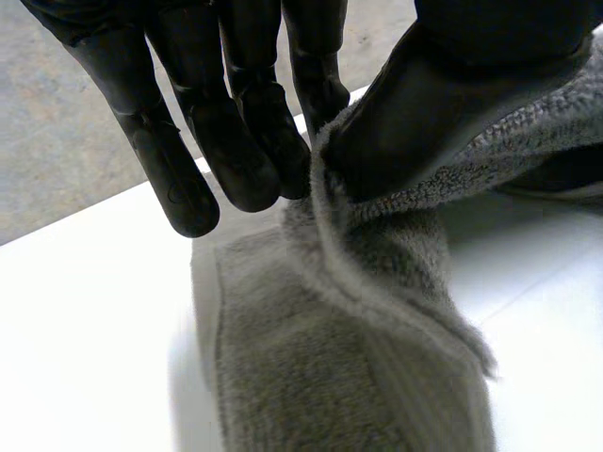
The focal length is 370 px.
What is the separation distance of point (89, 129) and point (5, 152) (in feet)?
0.36

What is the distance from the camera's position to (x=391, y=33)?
2.237 feet

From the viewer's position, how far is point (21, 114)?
1.618ft

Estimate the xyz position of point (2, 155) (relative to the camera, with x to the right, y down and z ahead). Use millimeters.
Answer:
(-408, -100, 498)

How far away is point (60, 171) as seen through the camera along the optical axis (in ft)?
1.75

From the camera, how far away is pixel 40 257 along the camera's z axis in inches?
18.07

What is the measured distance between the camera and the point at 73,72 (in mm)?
503

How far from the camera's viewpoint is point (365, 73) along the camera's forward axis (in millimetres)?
684

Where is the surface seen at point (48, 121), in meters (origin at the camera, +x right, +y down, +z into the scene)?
(-0.352, -0.150, 0.508)

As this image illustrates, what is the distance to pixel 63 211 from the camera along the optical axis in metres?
0.55

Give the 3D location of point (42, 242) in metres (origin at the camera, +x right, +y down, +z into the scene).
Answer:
(-0.351, 0.018, 0.495)

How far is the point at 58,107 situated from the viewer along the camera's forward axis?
1.667ft

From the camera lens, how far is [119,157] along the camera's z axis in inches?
21.94
